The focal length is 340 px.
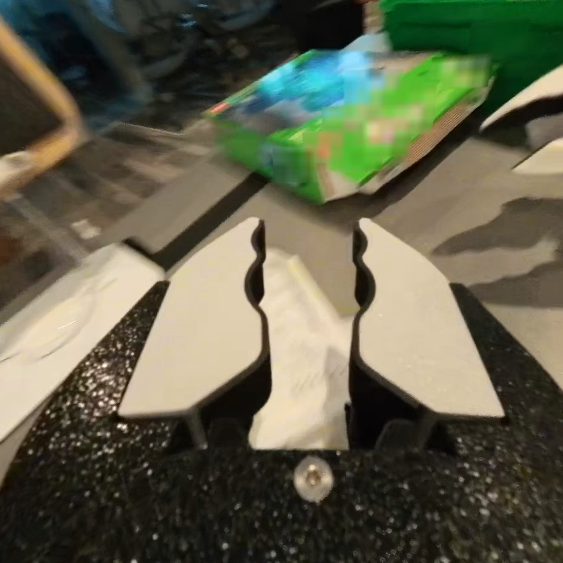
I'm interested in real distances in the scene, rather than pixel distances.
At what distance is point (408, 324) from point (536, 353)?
19.1 cm

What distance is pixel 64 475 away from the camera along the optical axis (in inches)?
2.37

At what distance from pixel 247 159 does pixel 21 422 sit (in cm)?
38.3

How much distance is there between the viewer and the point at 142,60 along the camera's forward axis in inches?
122.21

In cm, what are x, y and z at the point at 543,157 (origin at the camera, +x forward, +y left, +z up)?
(16.5, -14.4, 6.9)

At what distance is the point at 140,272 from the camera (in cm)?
42.3

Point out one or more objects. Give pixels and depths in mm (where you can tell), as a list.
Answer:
- green lego set box [346,127]
- green bin [507,23]
- white paper bag [299,343]: 221 mm

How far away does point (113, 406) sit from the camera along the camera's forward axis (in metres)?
0.069

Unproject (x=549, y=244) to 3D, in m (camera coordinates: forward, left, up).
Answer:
(0.248, -0.216, 0.032)

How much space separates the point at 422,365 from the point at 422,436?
0.044 ft

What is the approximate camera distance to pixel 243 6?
113.52 inches

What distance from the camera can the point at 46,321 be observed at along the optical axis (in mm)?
415

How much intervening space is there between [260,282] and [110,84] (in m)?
4.283

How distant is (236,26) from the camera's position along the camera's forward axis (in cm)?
284.3

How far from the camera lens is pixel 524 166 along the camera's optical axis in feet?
0.563
